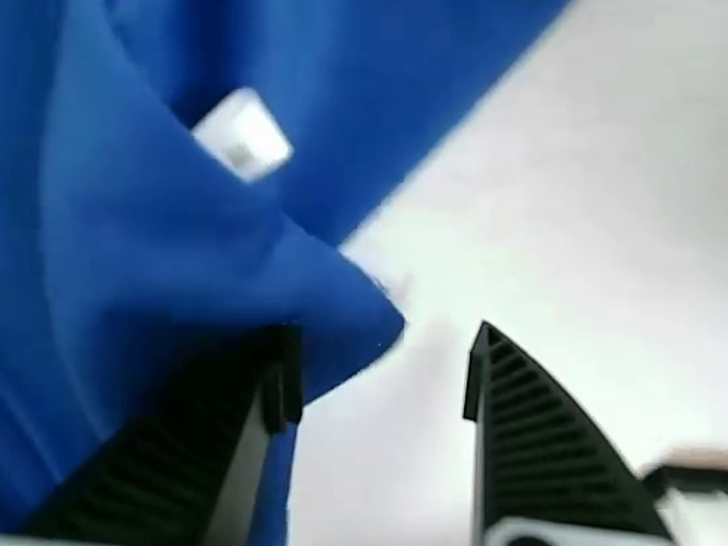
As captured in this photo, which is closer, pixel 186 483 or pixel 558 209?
pixel 186 483

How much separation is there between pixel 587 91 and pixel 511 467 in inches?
2.48

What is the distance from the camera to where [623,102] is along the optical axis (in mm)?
116

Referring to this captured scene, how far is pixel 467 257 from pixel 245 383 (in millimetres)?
50

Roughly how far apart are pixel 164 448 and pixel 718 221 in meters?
0.112

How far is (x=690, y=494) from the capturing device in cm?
18.6

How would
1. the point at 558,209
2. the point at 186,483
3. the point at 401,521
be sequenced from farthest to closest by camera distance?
the point at 401,521, the point at 558,209, the point at 186,483

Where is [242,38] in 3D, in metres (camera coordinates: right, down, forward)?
(-0.017, -0.034, 0.093)

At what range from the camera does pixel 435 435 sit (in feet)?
0.530

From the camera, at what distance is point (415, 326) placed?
140 mm

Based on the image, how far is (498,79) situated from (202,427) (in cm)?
7.1

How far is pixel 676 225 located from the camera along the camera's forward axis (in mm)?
135

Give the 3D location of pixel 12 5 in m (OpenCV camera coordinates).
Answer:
(-0.048, -0.036, 0.086)

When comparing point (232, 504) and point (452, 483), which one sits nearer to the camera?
point (232, 504)

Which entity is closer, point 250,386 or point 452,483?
point 250,386

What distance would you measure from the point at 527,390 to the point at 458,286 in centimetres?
3.2

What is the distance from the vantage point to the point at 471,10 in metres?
0.098

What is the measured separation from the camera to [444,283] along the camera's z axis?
0.441ft

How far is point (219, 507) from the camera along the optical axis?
86mm

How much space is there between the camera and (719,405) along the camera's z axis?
6.75 inches

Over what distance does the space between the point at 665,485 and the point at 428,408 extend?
0.078 meters

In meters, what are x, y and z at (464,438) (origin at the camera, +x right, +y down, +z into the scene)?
(0.024, 0.040, 0.164)

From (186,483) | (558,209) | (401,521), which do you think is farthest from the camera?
(401,521)
